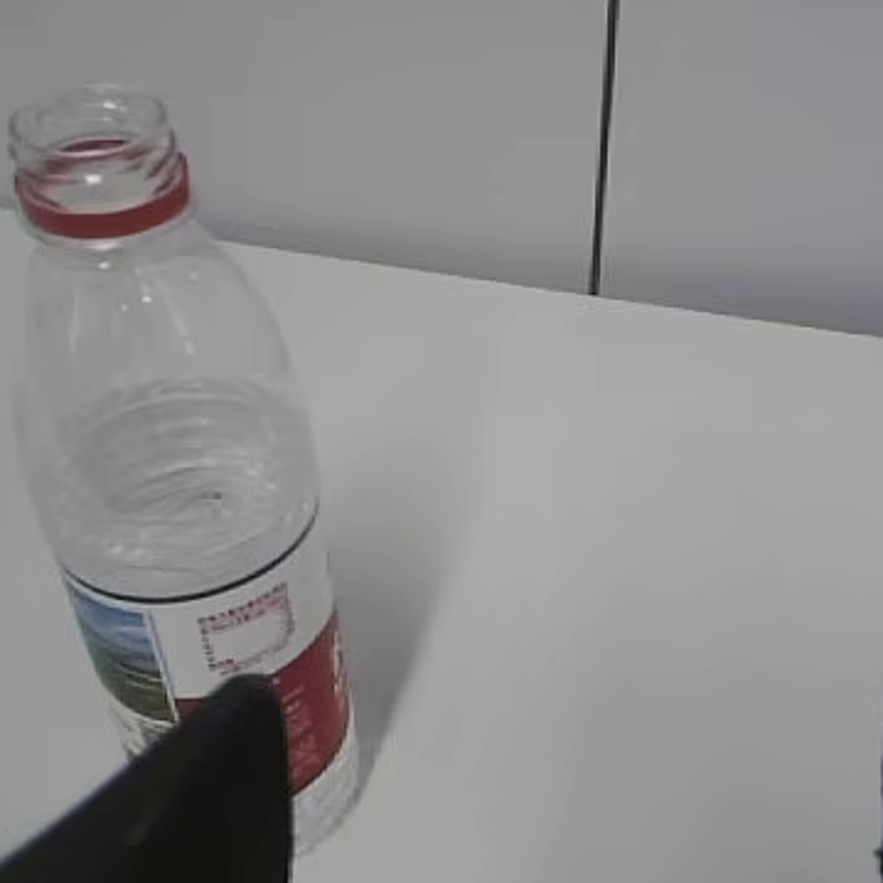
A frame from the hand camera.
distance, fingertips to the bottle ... 171 millimetres
